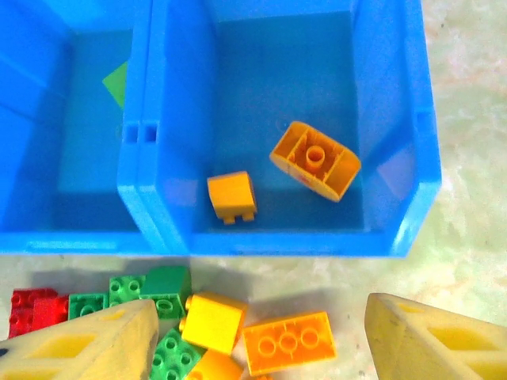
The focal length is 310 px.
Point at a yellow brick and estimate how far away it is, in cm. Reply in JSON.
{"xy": [211, 324], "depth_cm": 22.3}
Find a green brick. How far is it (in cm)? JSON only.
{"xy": [168, 285], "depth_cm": 24.0}
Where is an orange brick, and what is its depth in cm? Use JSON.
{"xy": [280, 343], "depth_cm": 22.5}
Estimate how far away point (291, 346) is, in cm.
22.6
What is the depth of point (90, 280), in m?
0.273
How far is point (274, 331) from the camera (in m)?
0.229
